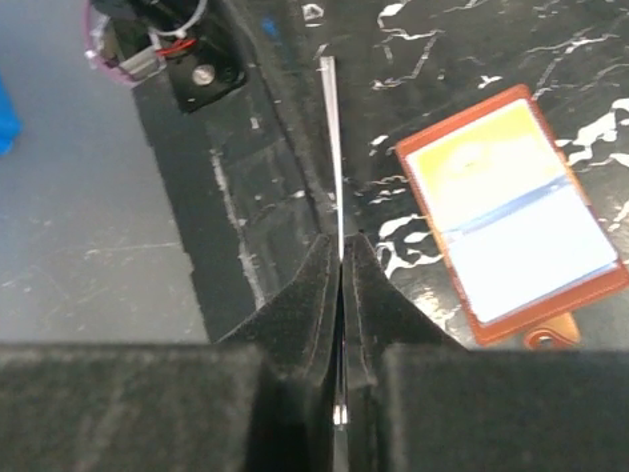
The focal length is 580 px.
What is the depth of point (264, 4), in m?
0.11
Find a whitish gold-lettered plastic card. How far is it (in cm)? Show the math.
Position in the image: (533, 263)
Endpoints: (466, 111), (556, 315)
Span in pixels = √((556 - 466)² + (315 - 111)²) = 223 px
True span ≈ 15.3 cm
Distance = focal length · true span / span in pixels = 580 · 15.3 / 223 = 39.8 cm
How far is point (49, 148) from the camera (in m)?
0.57
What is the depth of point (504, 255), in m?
0.38
